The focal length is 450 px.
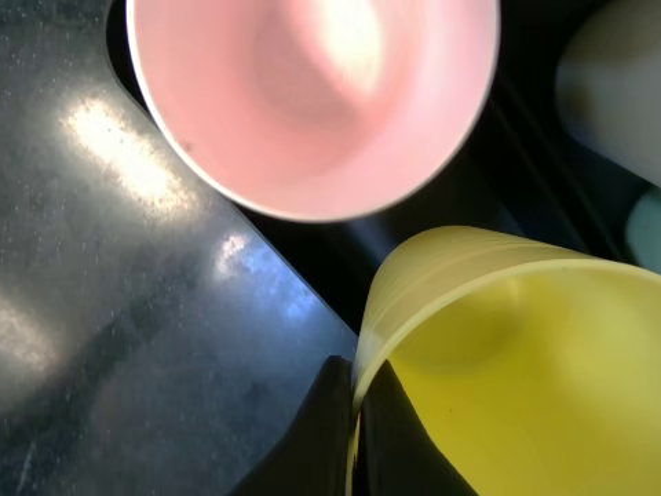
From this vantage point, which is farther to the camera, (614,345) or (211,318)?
(211,318)

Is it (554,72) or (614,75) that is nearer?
(614,75)

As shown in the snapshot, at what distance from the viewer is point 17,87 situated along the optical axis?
177 millimetres

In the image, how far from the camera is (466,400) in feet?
0.53

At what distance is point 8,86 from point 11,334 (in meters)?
0.11

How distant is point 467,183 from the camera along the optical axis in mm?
198

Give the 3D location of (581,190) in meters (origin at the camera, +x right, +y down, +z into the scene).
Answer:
(0.112, -0.025, 0.196)

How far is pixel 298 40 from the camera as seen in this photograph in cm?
16.2

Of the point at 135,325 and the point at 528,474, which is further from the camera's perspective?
the point at 135,325

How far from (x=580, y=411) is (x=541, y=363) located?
0.072ft

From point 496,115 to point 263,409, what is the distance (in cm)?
18.3

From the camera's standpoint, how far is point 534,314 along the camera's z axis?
0.16 meters

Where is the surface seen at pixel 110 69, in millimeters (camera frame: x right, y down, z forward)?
(-88, -71, 178)

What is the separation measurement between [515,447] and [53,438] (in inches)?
8.85

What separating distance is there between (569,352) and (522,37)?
4.78 inches

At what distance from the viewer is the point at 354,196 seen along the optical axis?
0.12 metres

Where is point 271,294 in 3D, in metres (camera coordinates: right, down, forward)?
(-0.028, 0.022, 0.214)

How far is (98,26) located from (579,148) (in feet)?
0.67

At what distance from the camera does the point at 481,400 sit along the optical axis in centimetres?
15.9

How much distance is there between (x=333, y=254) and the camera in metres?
0.20

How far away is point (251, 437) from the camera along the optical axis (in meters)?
0.24

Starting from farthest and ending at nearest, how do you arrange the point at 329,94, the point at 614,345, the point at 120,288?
1. the point at 120,288
2. the point at 329,94
3. the point at 614,345

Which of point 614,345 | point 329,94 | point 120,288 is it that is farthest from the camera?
point 120,288
